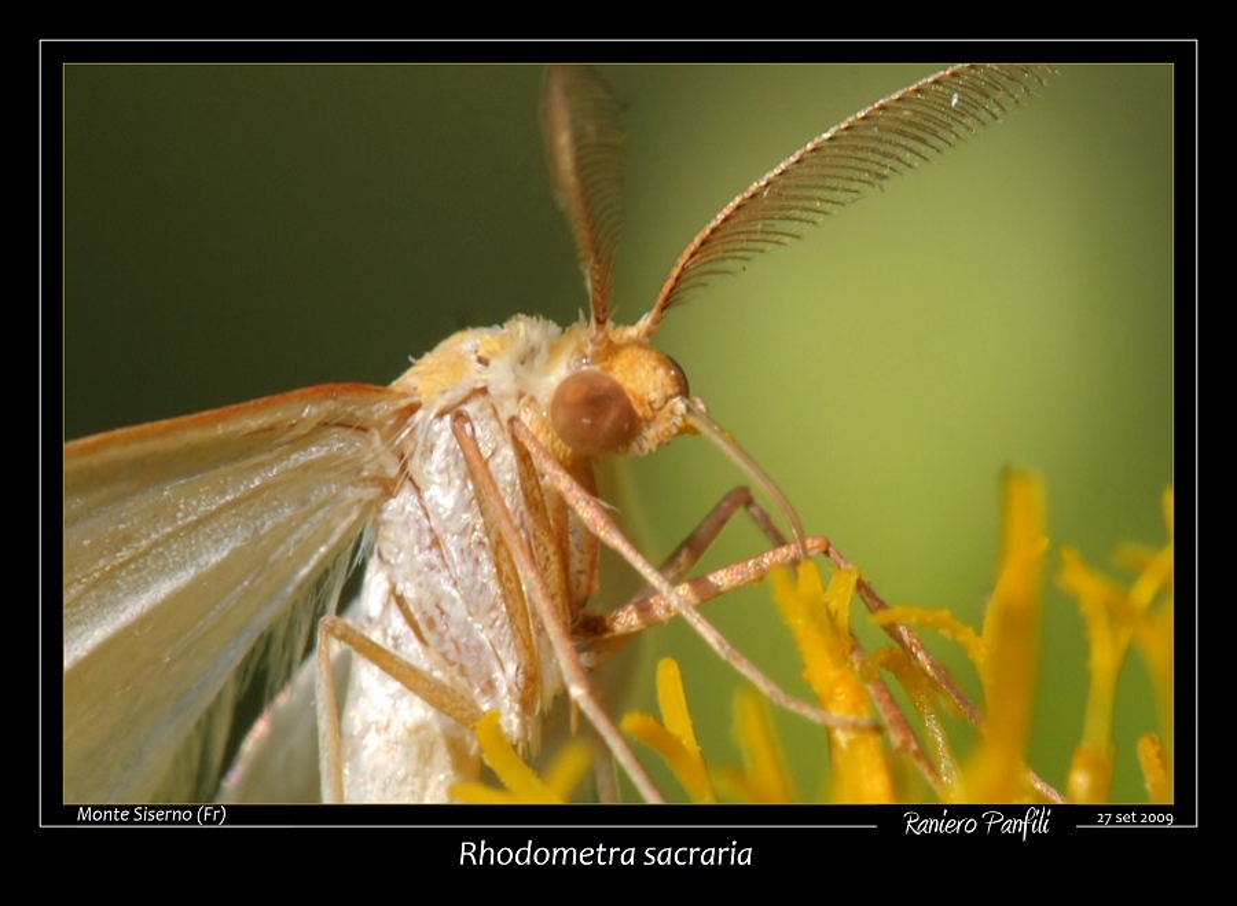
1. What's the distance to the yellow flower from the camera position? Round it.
2cm or so.
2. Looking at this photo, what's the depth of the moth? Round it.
The depth is 2cm.
